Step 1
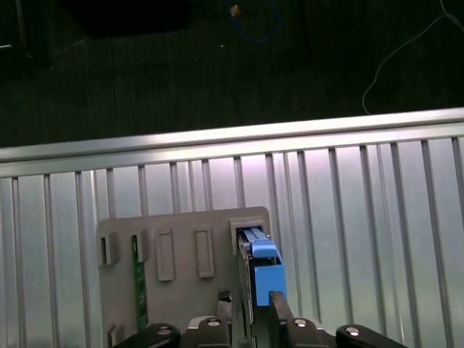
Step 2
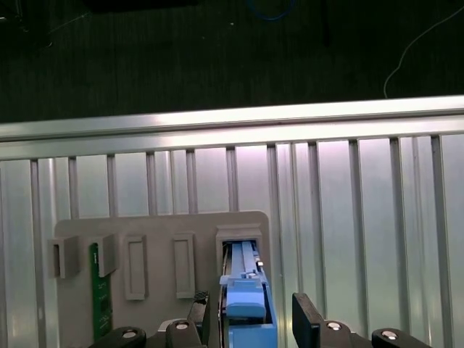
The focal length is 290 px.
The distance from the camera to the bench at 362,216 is 277 mm.
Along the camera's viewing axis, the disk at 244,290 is 131 mm out.
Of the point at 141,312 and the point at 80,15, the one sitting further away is the point at 80,15.
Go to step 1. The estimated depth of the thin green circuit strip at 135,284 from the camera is 315 mm.
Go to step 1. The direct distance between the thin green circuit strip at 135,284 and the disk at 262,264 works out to 181 mm.
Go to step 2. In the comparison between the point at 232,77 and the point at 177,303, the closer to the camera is the point at 177,303.
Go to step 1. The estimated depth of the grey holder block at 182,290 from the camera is 338 mm.
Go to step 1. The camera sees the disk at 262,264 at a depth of 201 mm.
